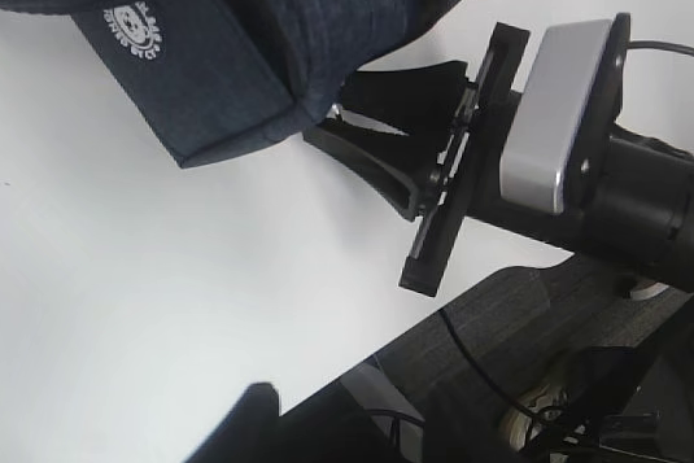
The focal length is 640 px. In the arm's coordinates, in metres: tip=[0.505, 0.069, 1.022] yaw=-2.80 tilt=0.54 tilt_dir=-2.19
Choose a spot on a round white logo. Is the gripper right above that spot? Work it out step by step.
Round white logo: pixel (132, 25)
Spot straight below the gripper: (143, 288)
Offset right in the image ≈ -0.014 m
Offset up in the image ≈ 0.120 m
Image right, in the arm's axes = (cos(yaw), sin(yaw)) = (cos(-2.80), sin(-2.80)) = (-0.942, -0.335)
Image up, in the arm's axes = (-sin(yaw), cos(yaw)) = (0.335, -0.942)
Move = offset right × image right + offset up × image up = -0.014 × (-0.942, -0.335) + 0.120 × (0.335, -0.942) = (0.053, -0.108) m
New position = tip + move = (0.505, 0.069) + (0.053, -0.108) = (0.558, -0.039) m
Distance to move = √(0.053² + (-0.108)²) = 0.120 m
Lined up (within 0.02 m)? 0.120 ≥ 0.02, so no
